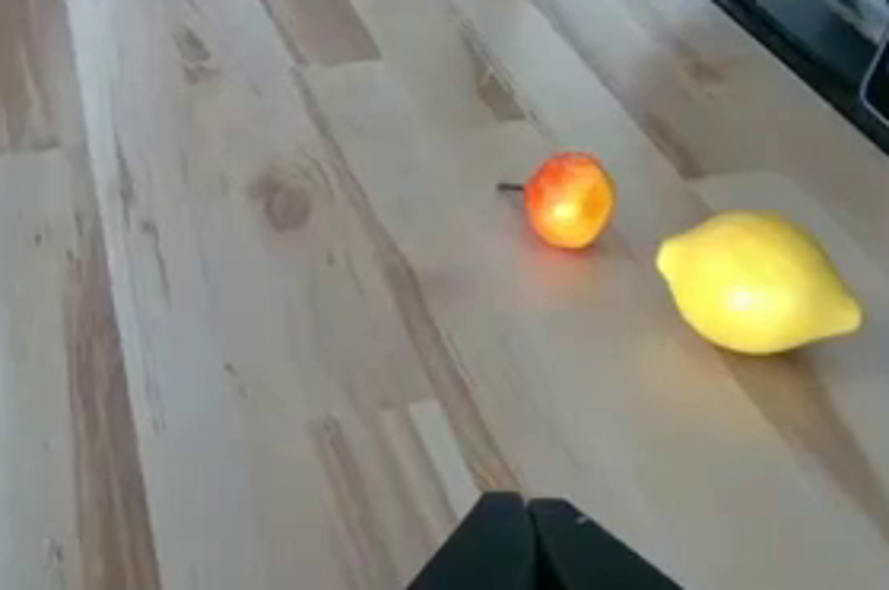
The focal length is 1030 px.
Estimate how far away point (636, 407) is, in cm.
31.7
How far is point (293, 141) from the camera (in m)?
0.414
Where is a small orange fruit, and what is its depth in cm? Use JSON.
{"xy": [566, 204], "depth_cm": 35.7}
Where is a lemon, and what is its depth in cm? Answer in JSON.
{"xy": [760, 283], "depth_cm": 31.3}
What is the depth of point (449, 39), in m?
0.485
